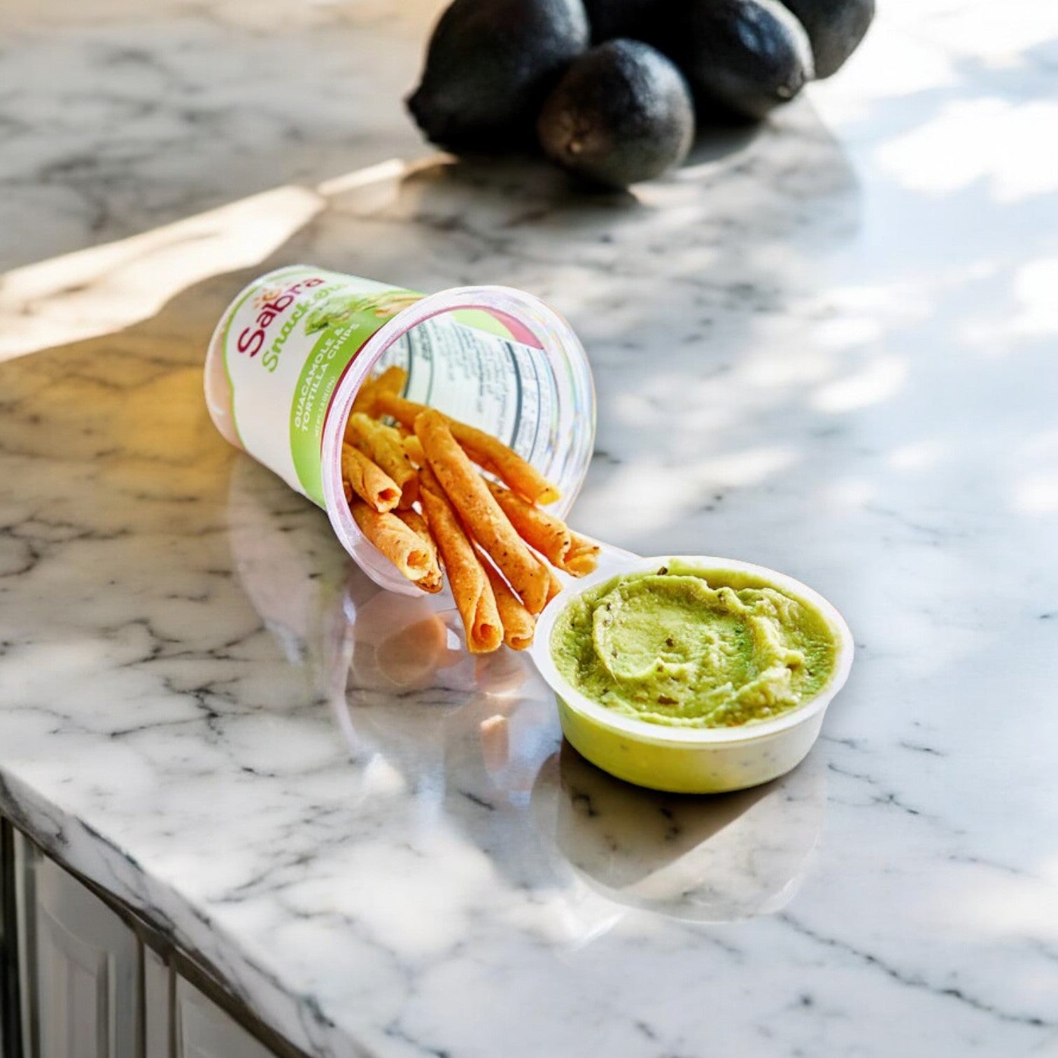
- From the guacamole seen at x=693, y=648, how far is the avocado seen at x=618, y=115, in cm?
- 34.8 cm.
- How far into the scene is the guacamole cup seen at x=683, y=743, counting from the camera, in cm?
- 61.3 cm.
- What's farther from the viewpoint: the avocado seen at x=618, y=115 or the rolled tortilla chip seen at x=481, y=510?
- The avocado.
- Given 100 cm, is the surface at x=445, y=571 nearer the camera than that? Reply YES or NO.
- YES.
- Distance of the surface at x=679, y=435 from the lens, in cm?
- 80.7 cm.
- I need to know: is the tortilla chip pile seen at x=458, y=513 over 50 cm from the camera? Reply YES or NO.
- YES.
